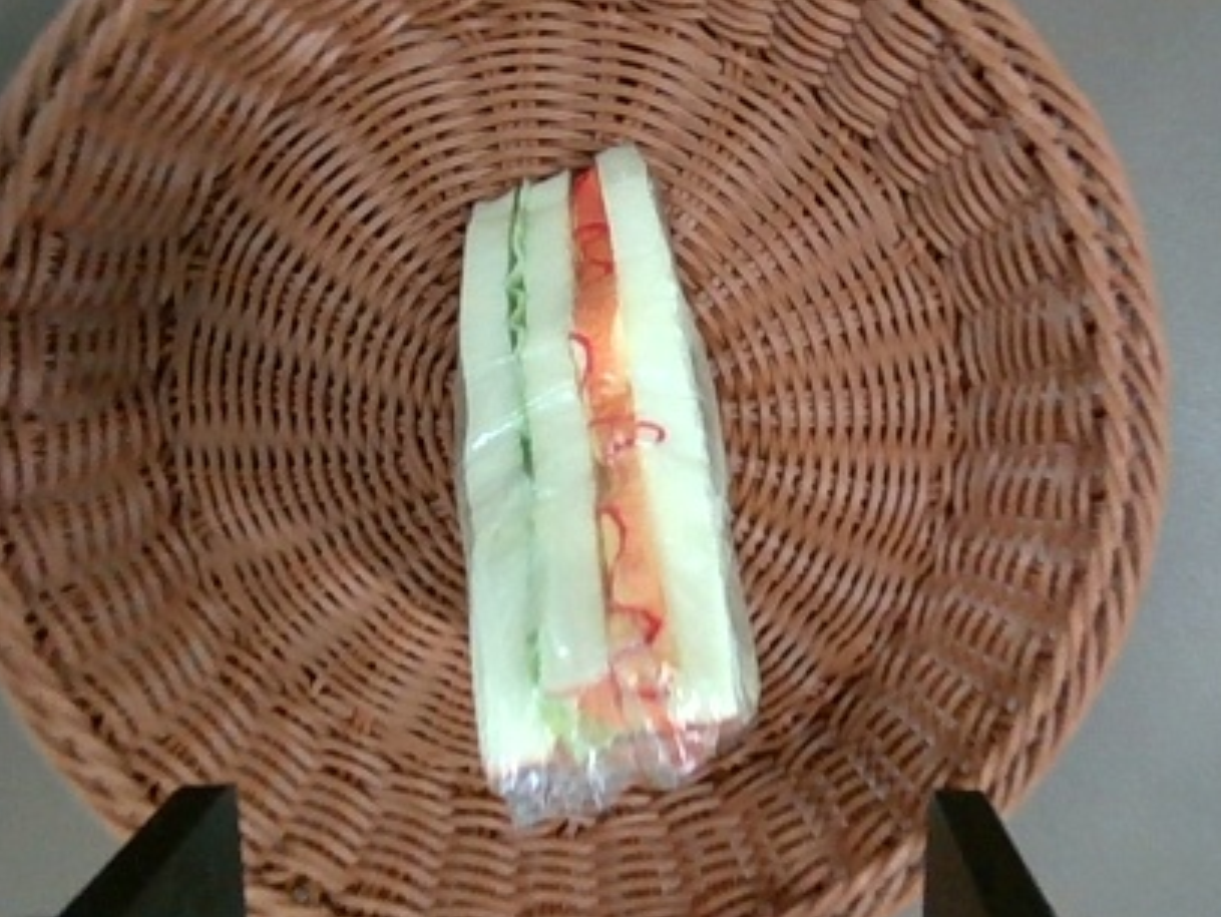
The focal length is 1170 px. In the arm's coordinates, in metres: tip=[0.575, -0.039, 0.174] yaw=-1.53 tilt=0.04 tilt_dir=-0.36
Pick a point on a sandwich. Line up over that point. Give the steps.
Sandwich: pixel (596, 497)
Going straight down, the gripper lands at: (604, 700)
Offset right in the picture ≈ -0.002 m
Offset up in the picture ≈ 0.031 m
Picture right, in the arm's axes = (cos(yaw), sin(yaw)) = (cos(-1.53), sin(-1.53)) = (0.041, -0.999)
Picture up, in the arm's axes = (-sin(yaw), cos(yaw)) = (0.999, 0.041)
Move = offset right * picture right + offset up * picture up = -0.002 * (0.041, -0.999) + 0.031 * (0.999, 0.041) = (0.031, 0.003) m
Target = tip + move = (0.575, -0.039) + (0.031, 0.003) = (0.606, -0.036) m
Distance to move = sqrt(0.031^2 + 0.003^2) = 0.031 m
Lined up already (within 0.02 m)? 0.031 >= 0.02, so no
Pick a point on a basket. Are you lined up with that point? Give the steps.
Basket: pixel (103, 509)
Going straight down, the gripper lands at: (604, 700)
Offset right in the picture ≈ -0.134 m
Offset up in the picture ≈ 0.015 m
Picture right, in the arm's axes = (cos(yaw), sin(yaw)) = (cos(-1.53), sin(-1.53)) = (0.041, -0.999)
Picture up, in the arm's axes = (-sin(yaw), cos(yaw)) = (0.999, 0.041)
Move = offset right * picture right + offset up * picture up = -0.134 * (0.041, -0.999) + 0.015 * (0.999, 0.041) = (0.009, 0.134) m
Target = tip + move = (0.575, -0.039) + (0.009, 0.134) = (0.584, 0.095) m
Distance to move = sqrt(0.009^2 + 0.134^2) = 0.134 m
Lined up (within 0.02 m)? 0.134 >= 0.02, so no
